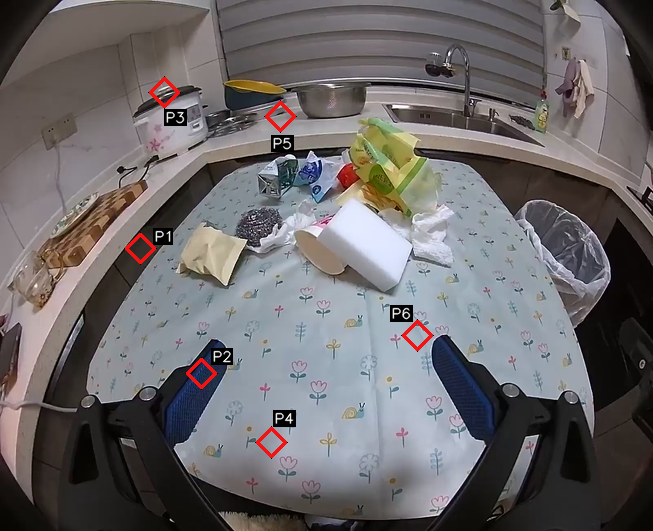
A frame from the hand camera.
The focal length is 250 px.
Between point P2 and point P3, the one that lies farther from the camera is point P3.
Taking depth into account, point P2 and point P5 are 1.01 metres apart.
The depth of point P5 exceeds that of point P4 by 0.68 metres.
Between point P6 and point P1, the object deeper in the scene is point P1.
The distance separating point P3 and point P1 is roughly 0.57 metres.
